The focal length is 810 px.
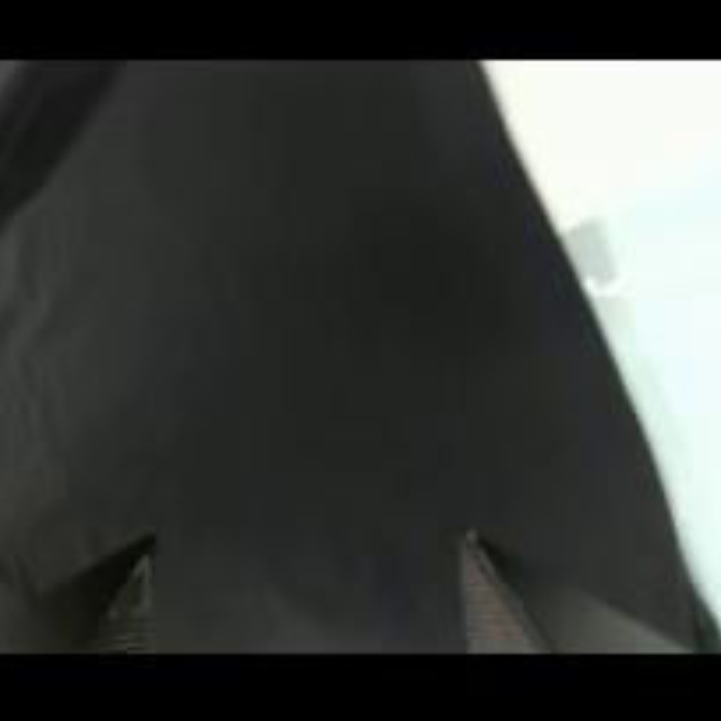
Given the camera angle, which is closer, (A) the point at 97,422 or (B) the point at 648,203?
(B) the point at 648,203

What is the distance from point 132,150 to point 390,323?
12.4cm

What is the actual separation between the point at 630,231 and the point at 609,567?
108 millimetres

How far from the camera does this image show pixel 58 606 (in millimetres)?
144

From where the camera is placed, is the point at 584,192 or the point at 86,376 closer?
the point at 584,192

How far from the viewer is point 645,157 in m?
0.23

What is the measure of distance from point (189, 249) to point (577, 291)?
14.8cm

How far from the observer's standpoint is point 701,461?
24.0cm

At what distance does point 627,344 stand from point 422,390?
75 millimetres

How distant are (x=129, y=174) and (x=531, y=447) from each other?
0.608 ft

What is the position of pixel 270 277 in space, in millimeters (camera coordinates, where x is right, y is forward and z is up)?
(-34, 307, 31)

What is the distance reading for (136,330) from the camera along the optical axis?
0.33 meters

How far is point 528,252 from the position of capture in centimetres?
26.0

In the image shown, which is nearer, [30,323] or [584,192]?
[584,192]

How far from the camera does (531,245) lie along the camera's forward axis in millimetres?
259

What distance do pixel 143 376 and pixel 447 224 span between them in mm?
140

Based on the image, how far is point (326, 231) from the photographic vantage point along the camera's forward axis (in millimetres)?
297

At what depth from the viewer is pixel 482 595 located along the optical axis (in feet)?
0.58

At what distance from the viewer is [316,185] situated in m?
0.29

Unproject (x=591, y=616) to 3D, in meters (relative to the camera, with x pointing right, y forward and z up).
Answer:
(0.042, 0.147, -0.046)

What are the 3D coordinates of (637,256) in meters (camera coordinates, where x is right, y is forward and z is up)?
(0.079, 0.239, 0.029)
